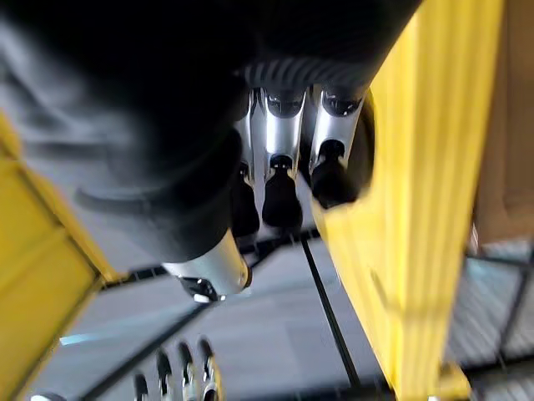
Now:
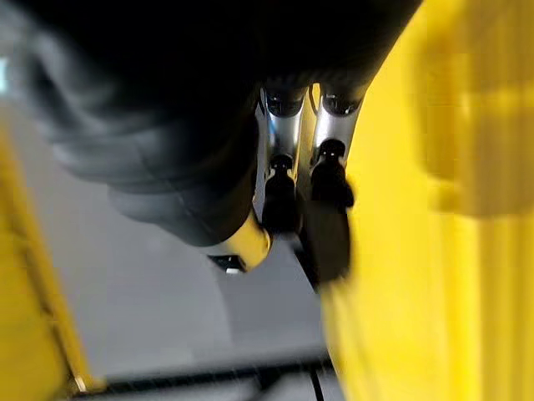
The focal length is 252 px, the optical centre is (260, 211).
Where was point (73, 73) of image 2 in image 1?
on the gripper
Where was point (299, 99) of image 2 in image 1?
on the gripper
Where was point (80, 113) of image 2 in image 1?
on the gripper
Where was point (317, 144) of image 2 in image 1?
on the gripper
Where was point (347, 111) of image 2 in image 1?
on the gripper
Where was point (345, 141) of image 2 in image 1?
on the gripper
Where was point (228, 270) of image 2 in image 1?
on the gripper
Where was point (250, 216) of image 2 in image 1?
on the gripper
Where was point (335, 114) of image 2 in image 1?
on the gripper
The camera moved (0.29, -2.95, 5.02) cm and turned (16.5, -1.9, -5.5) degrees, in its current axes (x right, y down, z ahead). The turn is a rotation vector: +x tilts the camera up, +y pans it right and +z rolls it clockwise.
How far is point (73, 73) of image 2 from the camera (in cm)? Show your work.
In image 1: it moves with the camera, so can't triangulate
Depth ≈ 4.0 cm
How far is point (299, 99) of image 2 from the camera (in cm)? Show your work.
In image 1: it moves with the camera, so can't triangulate
Depth ≈ 12.3 cm
